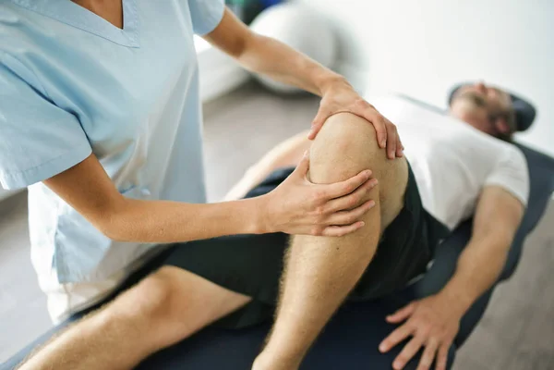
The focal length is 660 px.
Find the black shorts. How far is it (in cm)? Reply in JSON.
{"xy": [270, 249], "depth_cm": 121.2}
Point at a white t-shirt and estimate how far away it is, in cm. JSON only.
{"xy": [453, 159], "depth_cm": 143.0}
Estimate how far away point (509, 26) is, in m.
1.984
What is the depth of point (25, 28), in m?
0.866
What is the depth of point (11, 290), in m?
1.560
